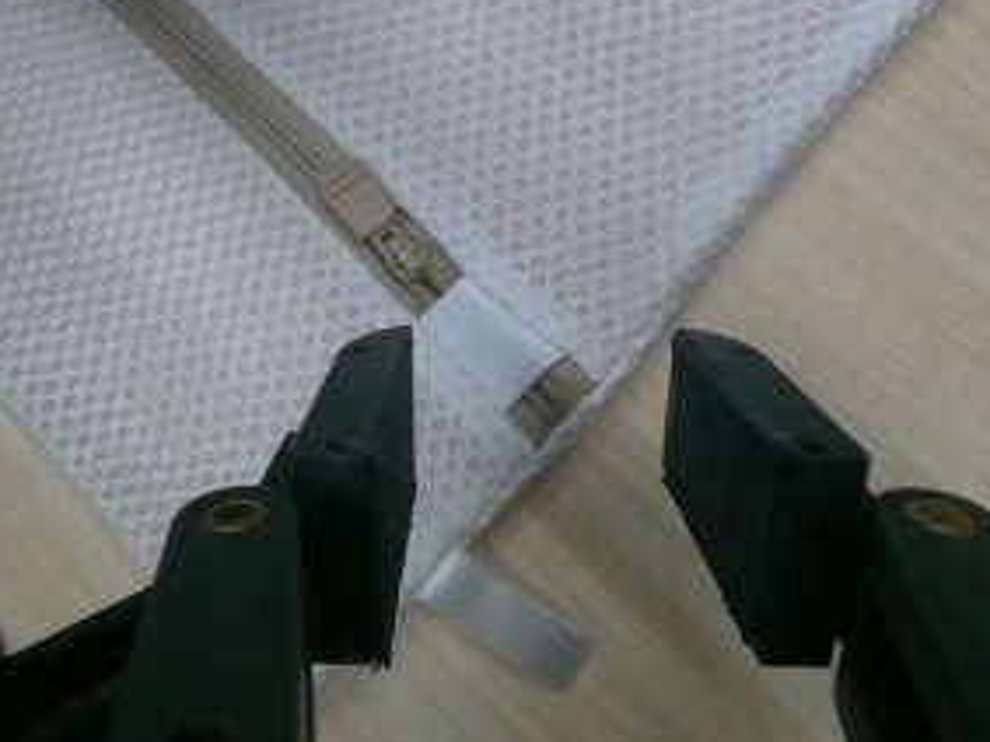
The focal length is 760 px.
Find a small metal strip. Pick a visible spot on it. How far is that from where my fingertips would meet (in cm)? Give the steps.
Where the fingertips would meet: pixel (538, 386), depth ≈ 11.2 cm
Small metal strip: pixel (508, 617), depth ≈ 14.0 cm
Ahead = object depth - fingertip depth = 14.0 - 11.2 = 2.8 cm
Right of the fingertips ≈ -0.3 cm
Down from the fingertips ≈ 4.4 cm
Total distance = sqrt(ahead^2 + right^2 + down^2) = sqrt(2.8^2 + (-0.3)^2 + 4.4^2) = 5.2 cm
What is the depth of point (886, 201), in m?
0.14
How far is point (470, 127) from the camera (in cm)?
15.7
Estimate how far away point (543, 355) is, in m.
0.15
